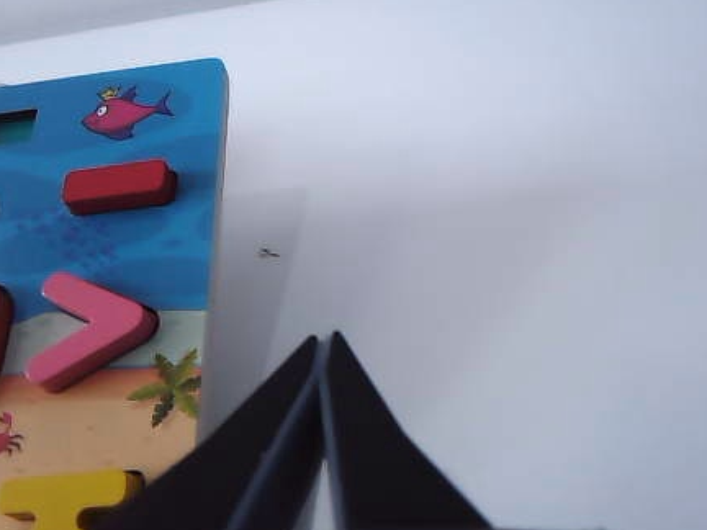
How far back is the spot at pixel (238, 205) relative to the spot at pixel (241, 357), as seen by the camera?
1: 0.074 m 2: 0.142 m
1: 0.074 m

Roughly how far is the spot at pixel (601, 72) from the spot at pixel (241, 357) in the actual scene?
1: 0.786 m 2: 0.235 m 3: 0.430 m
2: 0.235 m

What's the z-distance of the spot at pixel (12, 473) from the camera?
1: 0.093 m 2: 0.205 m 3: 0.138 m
2: 0.205 m

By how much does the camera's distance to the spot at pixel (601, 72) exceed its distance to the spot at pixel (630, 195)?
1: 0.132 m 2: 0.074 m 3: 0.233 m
2: 0.074 m

